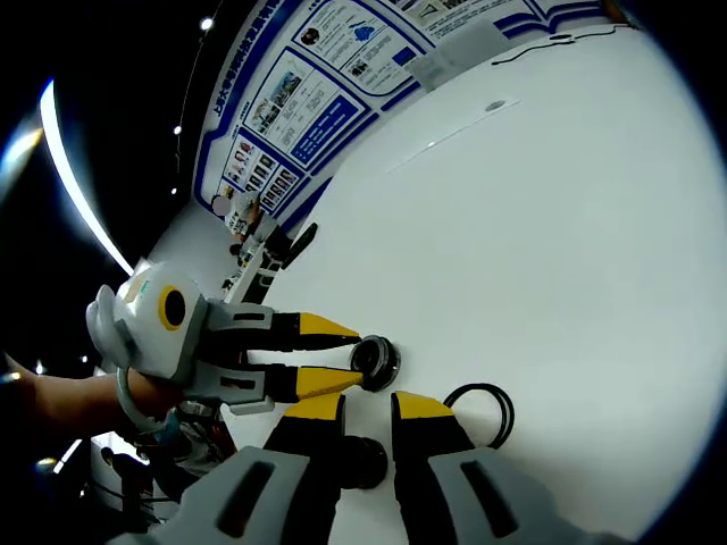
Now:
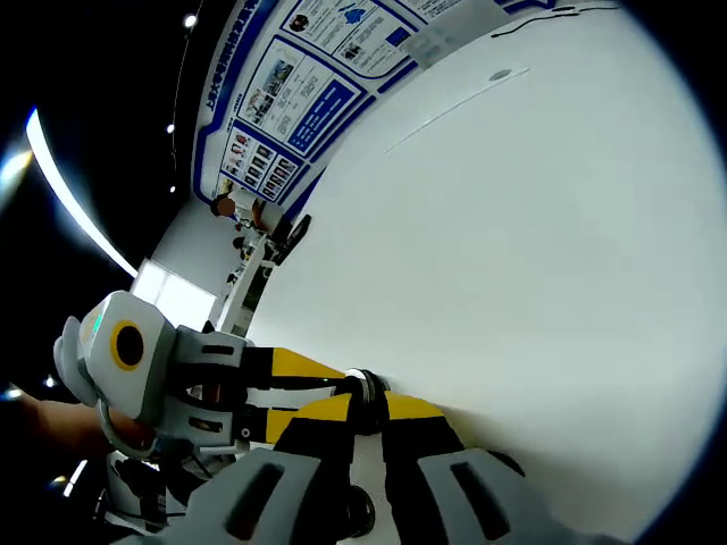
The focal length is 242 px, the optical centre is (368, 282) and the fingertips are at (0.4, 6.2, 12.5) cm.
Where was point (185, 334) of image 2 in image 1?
[216, 305]
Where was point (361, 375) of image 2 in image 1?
[379, 341]
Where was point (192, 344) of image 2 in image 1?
[223, 313]
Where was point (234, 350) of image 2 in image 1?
[265, 316]
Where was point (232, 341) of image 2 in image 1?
[261, 309]
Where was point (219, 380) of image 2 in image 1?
[248, 345]
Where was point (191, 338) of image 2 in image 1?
[221, 309]
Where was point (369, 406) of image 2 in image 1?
[381, 371]
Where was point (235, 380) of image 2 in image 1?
[264, 344]
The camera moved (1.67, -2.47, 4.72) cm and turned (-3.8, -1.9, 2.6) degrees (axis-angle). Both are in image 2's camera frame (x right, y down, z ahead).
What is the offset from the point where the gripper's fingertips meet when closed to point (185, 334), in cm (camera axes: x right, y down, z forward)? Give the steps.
Match in image 1: (216, 305)
Lens distortion: too large to triangulate
Depth by eye ≈ 13.6 cm
Right of the camera ≈ -13.3 cm
Down from the camera ≈ 3.8 cm
From the fingertips = (right, down, depth) - fingertips = (-13.3, 3.8, 13.6) - (0.4, 6.2, 12.5) = (-13.7, -2.4, 1.1) cm
Between the fingers? no
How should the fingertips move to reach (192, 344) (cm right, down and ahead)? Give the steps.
Match in image 1: (223, 313)
Lens distortion: too large to triangulate
Depth by eye ≈ 13.2 cm
Right of the camera ≈ -12.3 cm
Down from the camera ≈ 4.4 cm
From the fingertips = (right, down, depth) - fingertips = (-12.3, 4.4, 13.2) - (0.4, 6.2, 12.5) = (-12.7, -1.8, 0.7) cm
Between the fingers? no
